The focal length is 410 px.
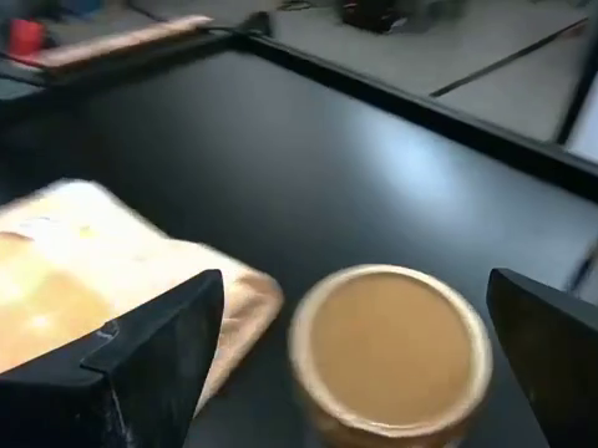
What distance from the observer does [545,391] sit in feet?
0.268

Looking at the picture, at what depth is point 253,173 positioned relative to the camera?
380 mm

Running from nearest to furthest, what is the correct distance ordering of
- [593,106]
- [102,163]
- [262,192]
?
1. [262,192]
2. [102,163]
3. [593,106]

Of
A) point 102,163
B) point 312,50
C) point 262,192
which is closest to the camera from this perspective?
point 262,192

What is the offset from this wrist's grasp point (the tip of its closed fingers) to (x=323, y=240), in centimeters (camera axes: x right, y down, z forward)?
(0.1, -0.5, 20.1)

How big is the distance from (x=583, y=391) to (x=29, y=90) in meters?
0.594

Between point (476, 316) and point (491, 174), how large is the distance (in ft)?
0.539

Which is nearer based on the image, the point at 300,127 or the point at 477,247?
the point at 477,247

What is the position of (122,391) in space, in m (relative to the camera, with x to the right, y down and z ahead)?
(-0.027, 0.026, 0.064)

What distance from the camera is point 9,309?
25.7 cm

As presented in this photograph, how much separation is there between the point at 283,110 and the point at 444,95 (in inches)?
82.87

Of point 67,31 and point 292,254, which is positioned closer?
point 292,254

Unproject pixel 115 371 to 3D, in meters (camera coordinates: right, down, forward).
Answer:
(-0.027, 0.022, 0.063)

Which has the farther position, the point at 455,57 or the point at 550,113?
the point at 455,57

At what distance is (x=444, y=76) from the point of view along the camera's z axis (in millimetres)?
2474

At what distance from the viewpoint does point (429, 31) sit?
3.064 meters

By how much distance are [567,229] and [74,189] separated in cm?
41.3

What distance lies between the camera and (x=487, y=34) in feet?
9.836

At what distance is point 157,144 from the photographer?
426mm

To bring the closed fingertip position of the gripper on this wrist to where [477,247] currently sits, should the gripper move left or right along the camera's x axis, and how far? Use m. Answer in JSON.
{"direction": "right", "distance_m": 0.116}

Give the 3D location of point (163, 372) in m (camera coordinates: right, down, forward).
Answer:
(-0.025, 0.027, 0.077)

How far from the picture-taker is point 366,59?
8.933ft

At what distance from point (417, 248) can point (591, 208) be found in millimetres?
160

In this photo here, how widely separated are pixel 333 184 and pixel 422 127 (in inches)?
5.52

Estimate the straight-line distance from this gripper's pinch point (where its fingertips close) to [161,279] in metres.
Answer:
0.173

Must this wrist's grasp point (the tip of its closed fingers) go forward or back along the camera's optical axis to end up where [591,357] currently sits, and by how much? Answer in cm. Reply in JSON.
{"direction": "back", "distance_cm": 4.0}

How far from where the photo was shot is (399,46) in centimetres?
287.2
